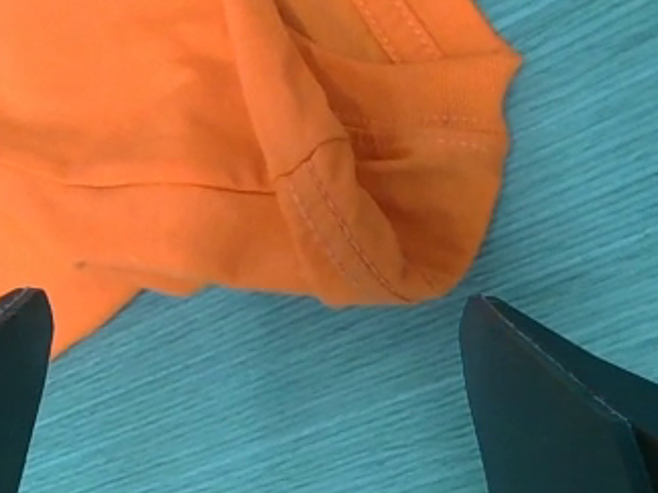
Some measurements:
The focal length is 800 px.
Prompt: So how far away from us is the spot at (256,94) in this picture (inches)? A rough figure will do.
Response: 8 in

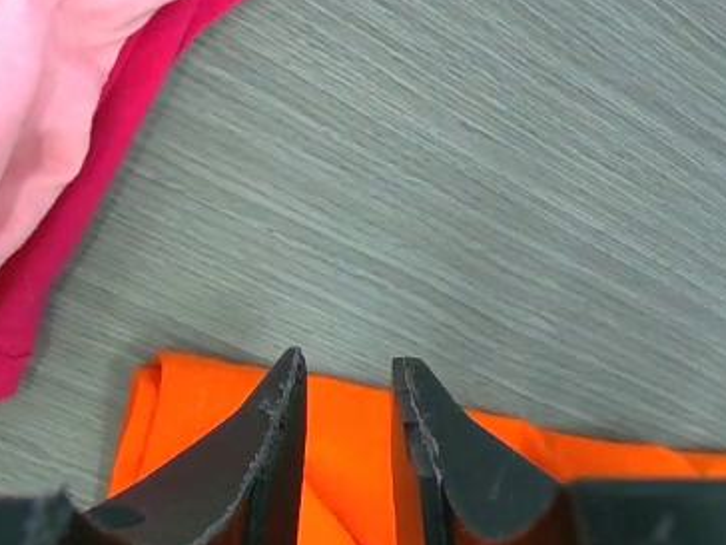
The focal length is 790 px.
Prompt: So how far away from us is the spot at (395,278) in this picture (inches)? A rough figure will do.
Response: 11 in

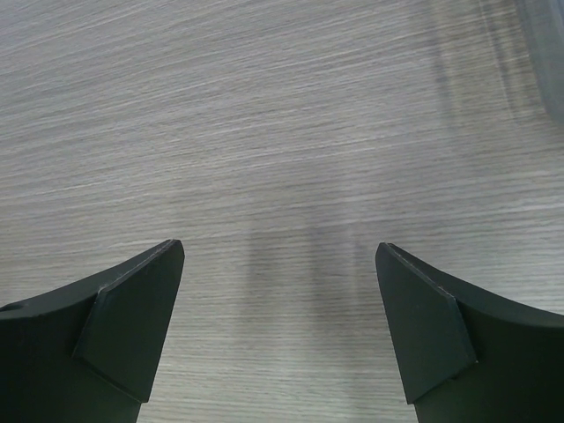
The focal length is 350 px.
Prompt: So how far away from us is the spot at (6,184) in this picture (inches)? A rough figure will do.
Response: 12 in

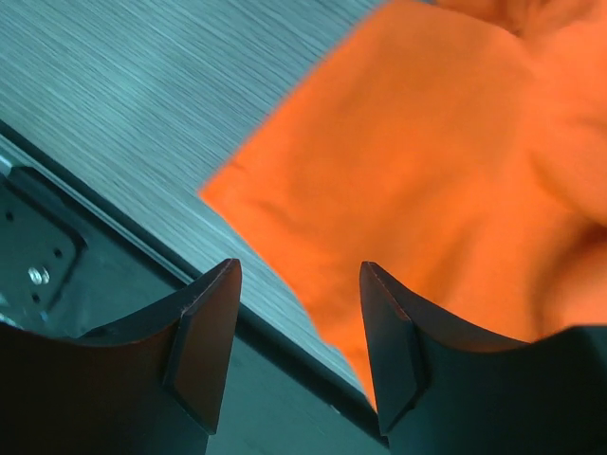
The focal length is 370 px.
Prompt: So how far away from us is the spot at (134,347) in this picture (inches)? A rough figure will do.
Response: 2 in

